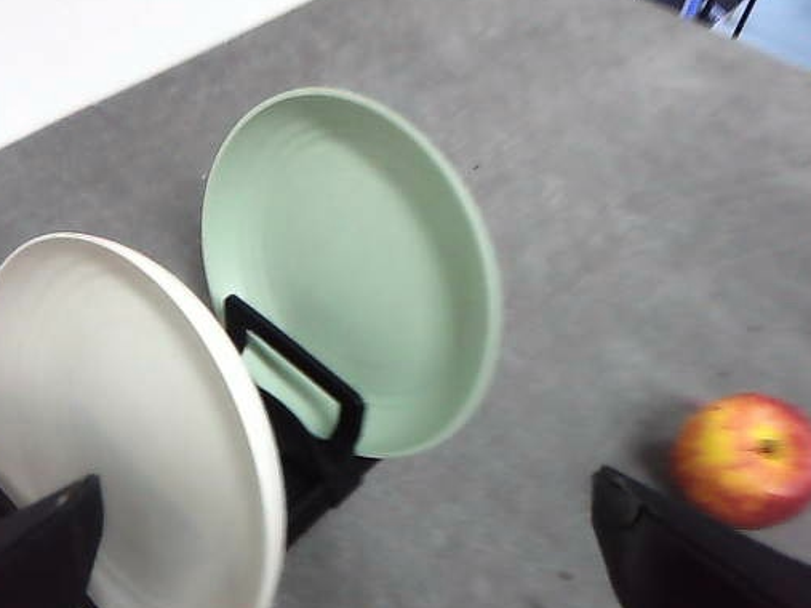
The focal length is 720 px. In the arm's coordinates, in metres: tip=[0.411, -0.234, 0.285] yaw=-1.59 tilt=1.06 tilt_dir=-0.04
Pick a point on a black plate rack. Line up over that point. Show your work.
Black plate rack: at (304, 426)
Where the gripper would land: below the image
Gap right in the image ≈ -0.021 m
Gap up in the image ≈ 0.174 m
Image right, in the arm's axes = (cos(yaw), sin(yaw)) = (cos(-1.59), sin(-1.59)) = (-0.019, -1.000)
Image up, in the arm's axes = (-sin(yaw), cos(yaw)) = (1.000, -0.019)
Move = gap right · image right + gap up · image up = -0.021 · (-0.019, -1.000) + 0.174 · (1.000, -0.019) = (0.174, 0.018) m
New position = tip + move = (0.411, -0.234) + (0.174, 0.018) = (0.585, -0.216) m
Length of the move = √(0.174² + 0.018²) = 0.175 m
Already lined up (within 0.02 m)? 0.175 ≥ 0.02, so no
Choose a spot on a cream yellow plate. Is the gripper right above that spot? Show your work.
Cream yellow plate: at (122, 444)
Where the gripper would land: below the image
Gap right in the image ≈ -0.103 m
Gap up in the image ≈ 0.122 m
Image right, in the arm's axes = (cos(yaw), sin(yaw)) = (cos(-1.59), sin(-1.59)) = (-0.019, -1.000)
Image up, in the arm's axes = (-sin(yaw), cos(yaw)) = (1.000, -0.019)
Move = gap right · image right + gap up · image up = -0.103 · (-0.019, -1.000) + 0.122 · (1.000, -0.019) = (0.124, 0.101) m
New position = tip + move = (0.411, -0.234) + (0.124, 0.101) = (0.535, -0.133) m
Length of the move = √(0.124² + 0.101²) = 0.160 m
Lined up (within 0.02 m)? 0.160 ≥ 0.02, so no
